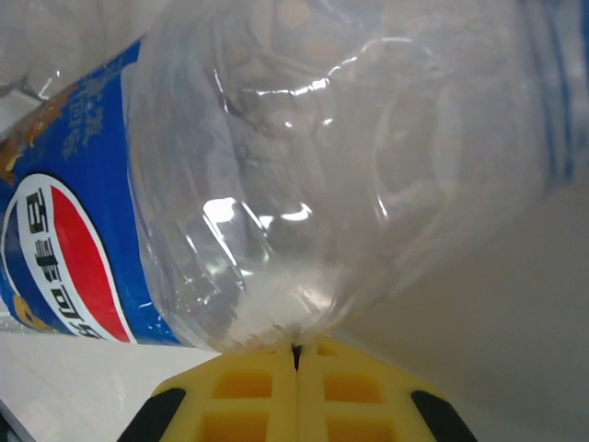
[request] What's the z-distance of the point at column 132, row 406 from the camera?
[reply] Its depth is about 16.2 cm.
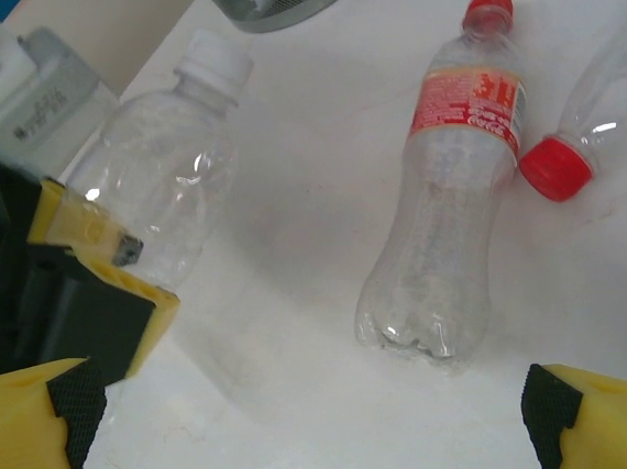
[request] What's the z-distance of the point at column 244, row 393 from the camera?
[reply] Its depth is about 28.0 cm.
